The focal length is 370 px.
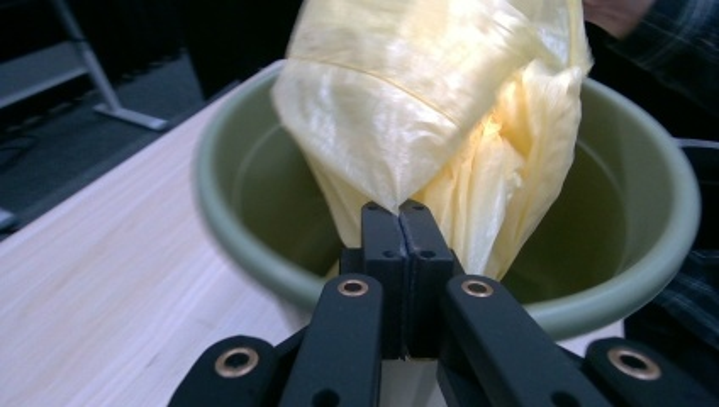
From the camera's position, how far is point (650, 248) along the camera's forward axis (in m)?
0.13

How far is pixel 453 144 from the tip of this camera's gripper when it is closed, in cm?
3.4

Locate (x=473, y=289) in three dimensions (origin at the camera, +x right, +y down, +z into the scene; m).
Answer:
(0.022, 0.017, 0.072)

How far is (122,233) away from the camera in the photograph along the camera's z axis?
1.332 ft

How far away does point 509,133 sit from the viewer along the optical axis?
0.14 m

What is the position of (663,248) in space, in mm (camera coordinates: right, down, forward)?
(104, 15, 125)

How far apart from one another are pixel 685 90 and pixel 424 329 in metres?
0.46

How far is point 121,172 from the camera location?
0.49 m

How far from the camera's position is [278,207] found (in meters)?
0.23

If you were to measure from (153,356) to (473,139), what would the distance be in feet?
1.01

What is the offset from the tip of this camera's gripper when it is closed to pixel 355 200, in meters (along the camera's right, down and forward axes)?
(-0.011, -0.008, 0.008)

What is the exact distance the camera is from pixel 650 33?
349mm

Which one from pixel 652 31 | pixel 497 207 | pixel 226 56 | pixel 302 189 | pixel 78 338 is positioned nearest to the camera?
pixel 497 207

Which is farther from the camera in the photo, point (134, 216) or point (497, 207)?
point (134, 216)

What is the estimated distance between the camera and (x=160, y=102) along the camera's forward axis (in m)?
2.10

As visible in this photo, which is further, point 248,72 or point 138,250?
point 248,72

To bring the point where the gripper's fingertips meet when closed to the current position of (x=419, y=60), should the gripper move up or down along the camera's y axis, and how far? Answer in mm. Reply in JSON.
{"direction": "up", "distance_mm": 57}

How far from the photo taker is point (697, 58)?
34.6cm

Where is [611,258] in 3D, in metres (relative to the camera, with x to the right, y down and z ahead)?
(0.126, 0.027, 0.183)

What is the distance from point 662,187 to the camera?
152mm

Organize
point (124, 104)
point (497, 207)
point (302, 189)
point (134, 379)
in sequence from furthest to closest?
point (124, 104) > point (134, 379) > point (302, 189) > point (497, 207)

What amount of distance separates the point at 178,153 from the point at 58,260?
19.8cm

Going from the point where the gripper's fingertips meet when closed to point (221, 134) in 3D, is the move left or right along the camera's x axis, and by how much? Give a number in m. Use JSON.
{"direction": "left", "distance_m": 0.078}

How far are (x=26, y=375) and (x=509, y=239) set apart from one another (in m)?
0.38

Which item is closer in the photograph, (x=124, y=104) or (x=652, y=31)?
(x=652, y=31)

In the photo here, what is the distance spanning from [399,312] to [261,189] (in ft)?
0.52

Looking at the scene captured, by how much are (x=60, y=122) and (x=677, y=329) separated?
2.59 meters
